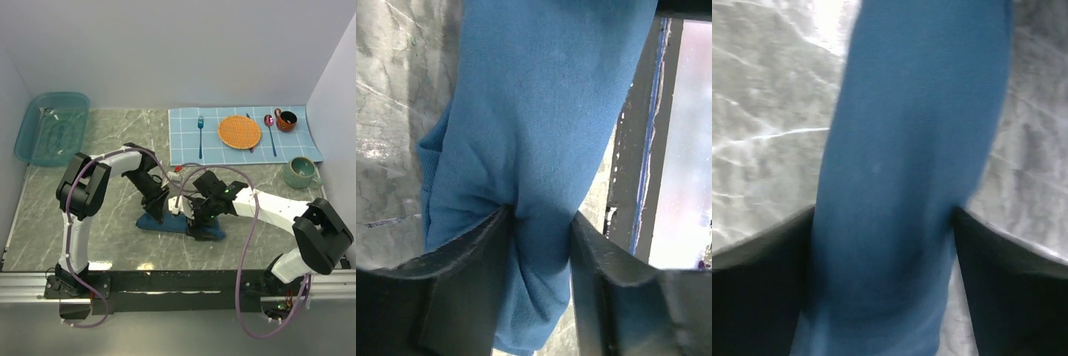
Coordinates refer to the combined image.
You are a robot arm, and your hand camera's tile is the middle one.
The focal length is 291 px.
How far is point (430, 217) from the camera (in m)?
0.143
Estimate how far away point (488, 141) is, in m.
0.126
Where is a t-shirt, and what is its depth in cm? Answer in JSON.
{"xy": [535, 111], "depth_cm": 11.9}
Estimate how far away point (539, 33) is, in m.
0.113
